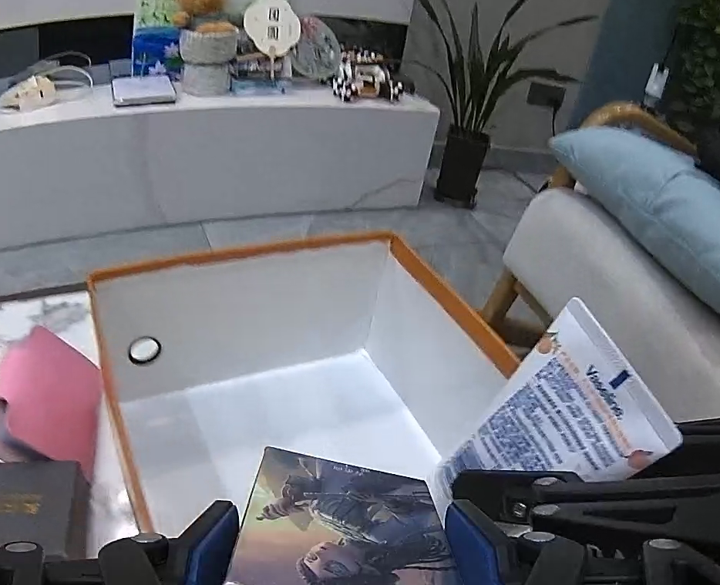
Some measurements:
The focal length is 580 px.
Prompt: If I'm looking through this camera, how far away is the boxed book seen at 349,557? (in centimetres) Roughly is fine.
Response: 12 centimetres.

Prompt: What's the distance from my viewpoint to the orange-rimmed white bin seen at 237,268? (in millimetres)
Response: 360 millimetres.

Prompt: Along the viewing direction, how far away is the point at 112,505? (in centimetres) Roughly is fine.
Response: 31 centimetres.

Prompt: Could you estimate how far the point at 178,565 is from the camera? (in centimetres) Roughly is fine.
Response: 10 centimetres.

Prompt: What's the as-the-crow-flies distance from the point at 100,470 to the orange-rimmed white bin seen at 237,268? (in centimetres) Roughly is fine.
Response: 16 centimetres.

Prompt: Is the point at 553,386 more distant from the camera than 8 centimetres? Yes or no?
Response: Yes.

